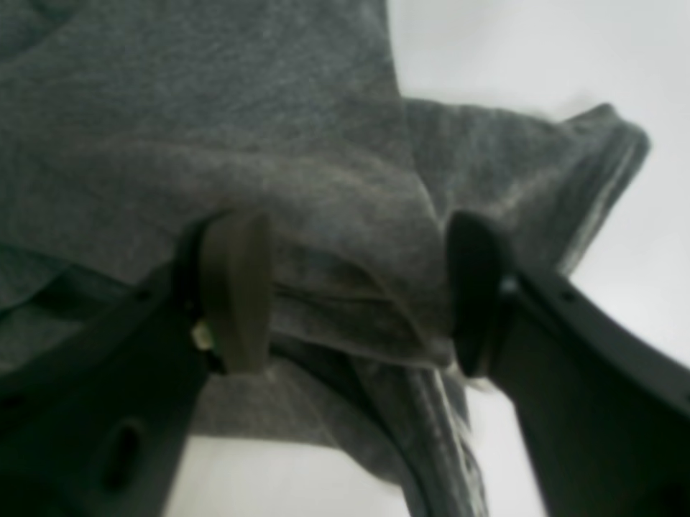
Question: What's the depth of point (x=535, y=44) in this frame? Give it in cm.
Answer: Depth: 18.3 centimetres.

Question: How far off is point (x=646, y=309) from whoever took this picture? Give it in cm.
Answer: About 17.7 centimetres from the camera.

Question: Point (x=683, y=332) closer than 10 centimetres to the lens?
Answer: No

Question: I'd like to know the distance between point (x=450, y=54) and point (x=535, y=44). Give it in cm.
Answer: Just about 4.1 centimetres.

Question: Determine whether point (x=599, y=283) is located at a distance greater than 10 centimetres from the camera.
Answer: Yes

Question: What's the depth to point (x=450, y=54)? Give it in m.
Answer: It's 0.184 metres away.

